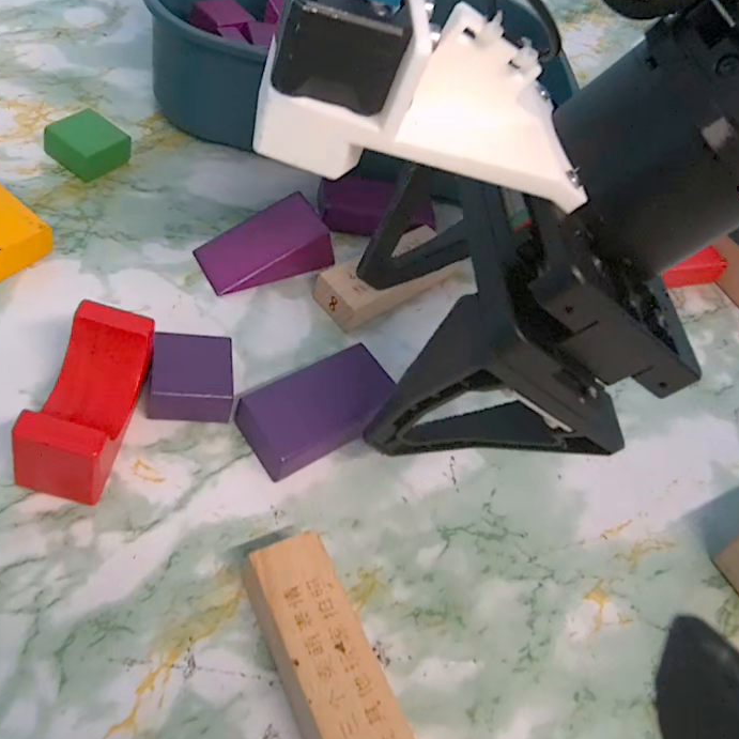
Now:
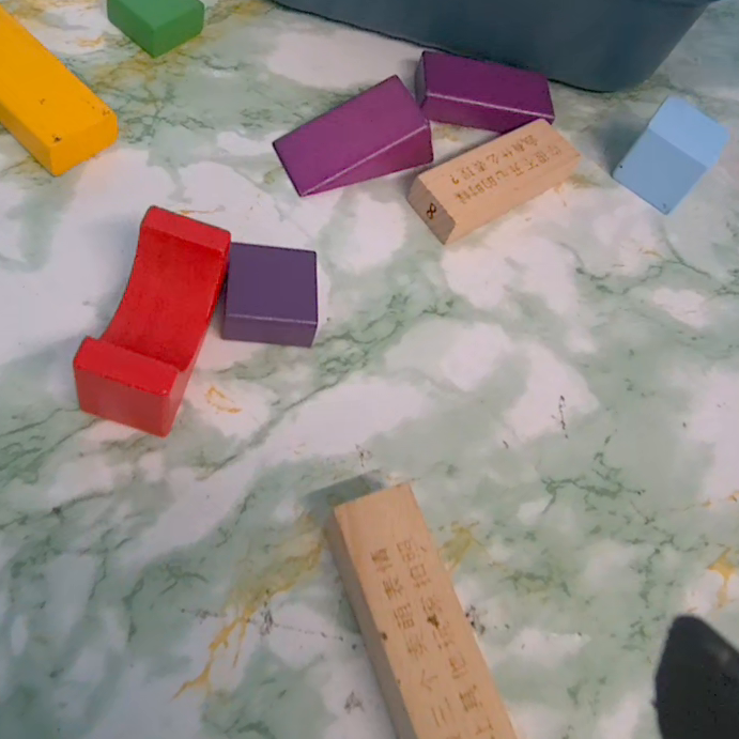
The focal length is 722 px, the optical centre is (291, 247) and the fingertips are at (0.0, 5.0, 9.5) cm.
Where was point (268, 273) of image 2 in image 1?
[189, 361]
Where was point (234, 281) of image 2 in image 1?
[158, 366]
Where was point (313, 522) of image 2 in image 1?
[233, 574]
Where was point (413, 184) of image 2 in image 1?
[316, 282]
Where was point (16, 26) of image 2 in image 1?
out of view
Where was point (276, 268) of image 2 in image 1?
[196, 357]
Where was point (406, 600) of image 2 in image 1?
[316, 630]
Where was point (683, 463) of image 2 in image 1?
[560, 509]
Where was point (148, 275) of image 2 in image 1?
[80, 358]
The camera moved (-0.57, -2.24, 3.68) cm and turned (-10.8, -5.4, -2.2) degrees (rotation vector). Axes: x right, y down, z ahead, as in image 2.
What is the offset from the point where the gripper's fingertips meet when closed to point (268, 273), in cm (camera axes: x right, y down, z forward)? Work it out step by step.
In image 1: (189, 361)
Lens distortion: small, but non-square pixels can throw off triangulation
Depth ~ 24.3 cm
Right of the camera = (x - centre x) * depth / focal length = (268 - 291) * 24.3 / 722 = -0.8 cm
Down from the camera = (y - centre y) * depth / focal length = (273 - 247) * 24.3 / 722 = 0.9 cm
From the fingertips = (right, down, depth) - fingertips = (-0.8, 0.9, 24.3) - (0.0, 5.0, 9.5) = (-0.8, -4.1, 14.8) cm
Would closing now pinch that exact spot? no
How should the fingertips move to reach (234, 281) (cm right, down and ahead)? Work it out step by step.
In image 1: (158, 366)
Lens distortion: small, but non-square pixels can throw off triangulation
Depth ~ 23.8 cm
Right of the camera = (x - centre x) * depth / focal length = (234 - 291) * 23.8 / 722 = -1.9 cm
Down from the camera = (y - centre y) * depth / focal length = (281 - 247) * 23.8 / 722 = 1.1 cm
From the fingertips = (right, down, depth) - fingertips = (-1.9, 1.1, 23.8) - (0.0, 5.0, 9.5) = (-1.9, -3.9, 14.3) cm
Would closing now pinch that exact spot? no
